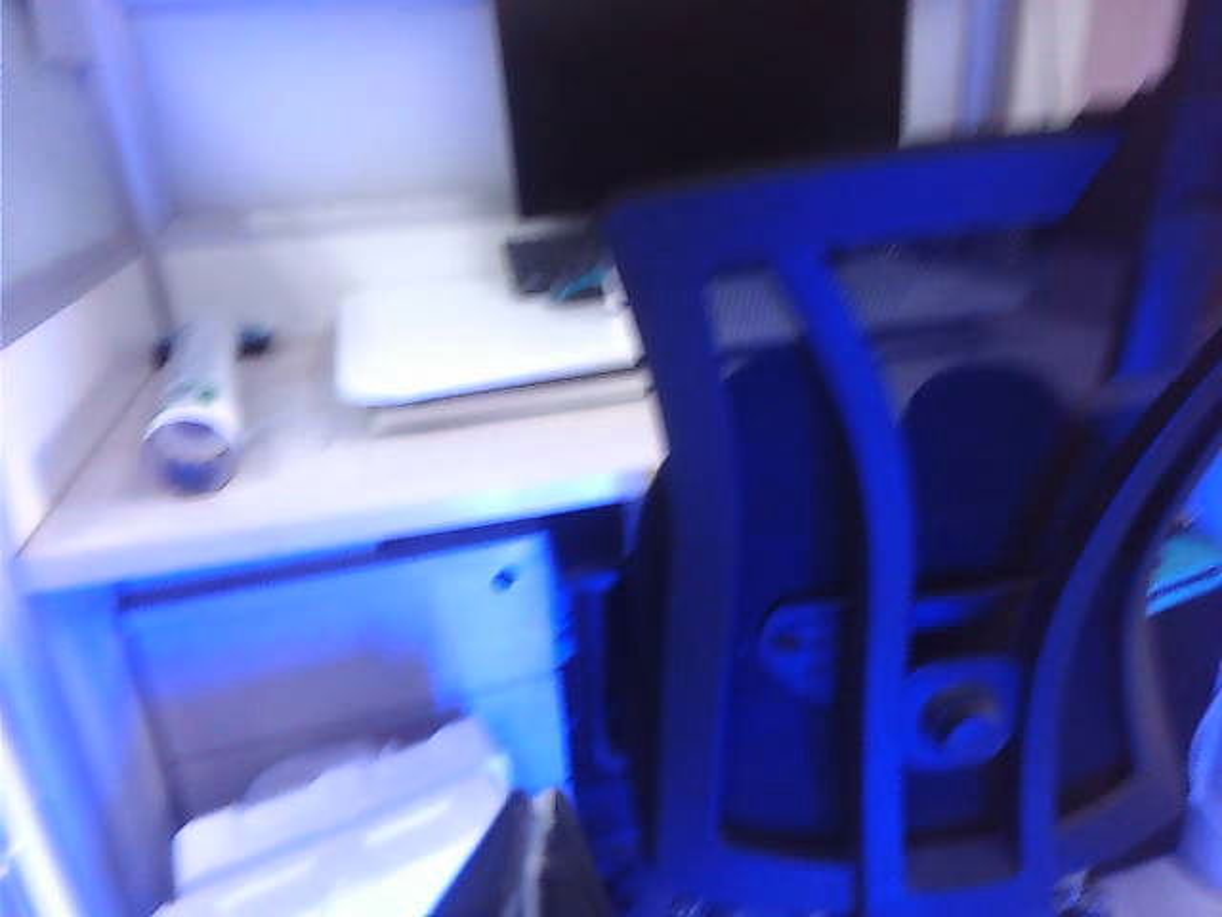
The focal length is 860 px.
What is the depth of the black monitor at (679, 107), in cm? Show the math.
Real size ~ 50.7 cm
Endpoints: (510, 107), (898, 107)
Apparent size = 898 - 510 = 388 px
Distance from the camera = focal length * real size / apparent size = 860 * 50.7 / 388 = 112.4 cm
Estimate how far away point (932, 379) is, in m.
0.491
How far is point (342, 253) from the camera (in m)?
1.210
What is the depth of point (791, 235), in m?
0.404
